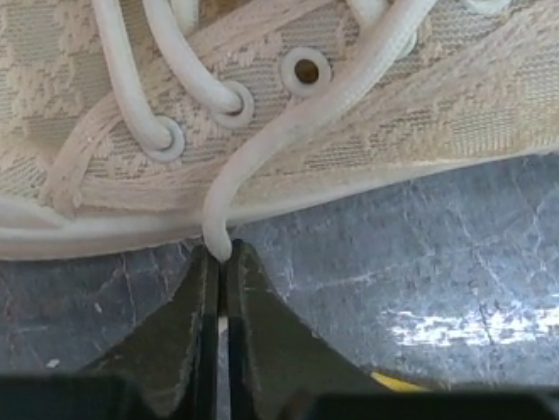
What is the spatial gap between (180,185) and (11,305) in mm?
86

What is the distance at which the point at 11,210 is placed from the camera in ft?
0.433

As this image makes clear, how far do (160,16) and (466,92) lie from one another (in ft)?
0.177

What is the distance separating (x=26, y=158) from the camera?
13.3 centimetres

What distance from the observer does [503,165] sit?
0.176 metres

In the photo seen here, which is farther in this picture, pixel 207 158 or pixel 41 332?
pixel 41 332

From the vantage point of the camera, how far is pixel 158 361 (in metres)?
0.084

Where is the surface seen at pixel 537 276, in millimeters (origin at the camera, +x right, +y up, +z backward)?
(67, -17, -178)

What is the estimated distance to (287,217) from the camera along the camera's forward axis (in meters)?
0.179

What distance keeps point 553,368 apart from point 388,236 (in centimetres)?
5.4

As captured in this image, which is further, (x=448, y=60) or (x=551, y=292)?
(x=551, y=292)

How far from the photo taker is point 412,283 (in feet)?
0.587

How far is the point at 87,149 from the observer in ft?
0.409

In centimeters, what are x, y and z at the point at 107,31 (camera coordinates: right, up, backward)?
(-3.1, 3.2, -11.5)

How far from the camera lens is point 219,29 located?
11.5 cm

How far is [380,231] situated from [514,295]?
3.8cm

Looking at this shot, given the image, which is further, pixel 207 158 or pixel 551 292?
pixel 551 292
